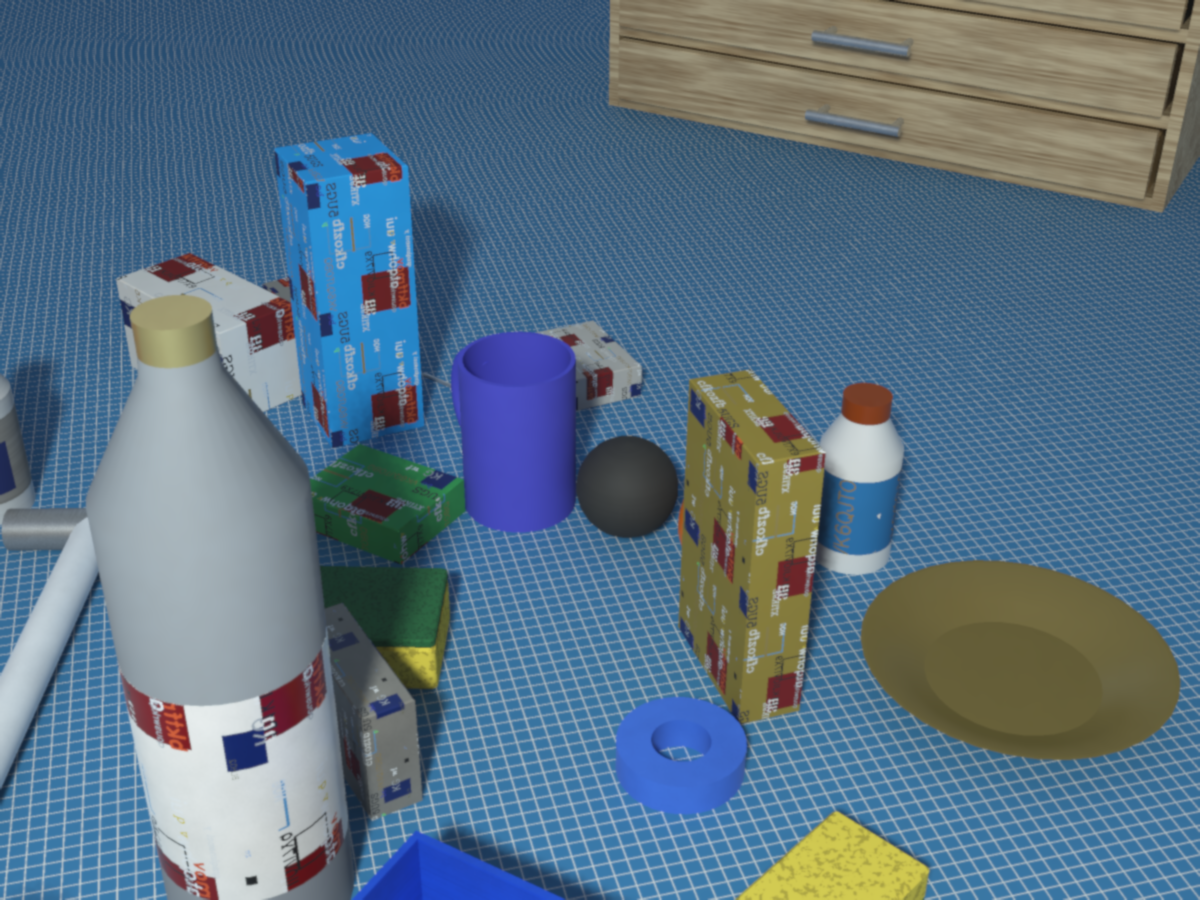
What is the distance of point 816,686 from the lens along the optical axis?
85.3 centimetres

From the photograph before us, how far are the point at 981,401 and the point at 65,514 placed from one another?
66.4 centimetres

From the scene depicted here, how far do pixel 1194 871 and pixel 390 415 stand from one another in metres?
0.609

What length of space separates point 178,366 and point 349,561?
410 millimetres

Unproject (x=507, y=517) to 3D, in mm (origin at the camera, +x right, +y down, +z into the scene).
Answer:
(-61, 44, 976)

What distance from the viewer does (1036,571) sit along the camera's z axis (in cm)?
91.3

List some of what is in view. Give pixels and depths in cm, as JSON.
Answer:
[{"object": "bottle", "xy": [859, 483], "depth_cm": 90.9}]

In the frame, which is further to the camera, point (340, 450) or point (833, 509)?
point (340, 450)

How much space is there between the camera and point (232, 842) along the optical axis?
64.5 cm

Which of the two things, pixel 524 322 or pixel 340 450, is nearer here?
pixel 340 450

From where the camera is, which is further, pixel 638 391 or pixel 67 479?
pixel 638 391

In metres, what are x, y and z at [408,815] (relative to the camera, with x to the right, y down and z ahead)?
(-0.098, 0.188, 0.765)

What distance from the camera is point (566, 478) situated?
0.981m

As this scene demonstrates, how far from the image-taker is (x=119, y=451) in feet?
1.871

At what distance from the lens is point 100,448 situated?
42.02 inches

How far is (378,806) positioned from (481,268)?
2.201ft

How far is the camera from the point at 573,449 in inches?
38.62

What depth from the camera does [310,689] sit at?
632 millimetres
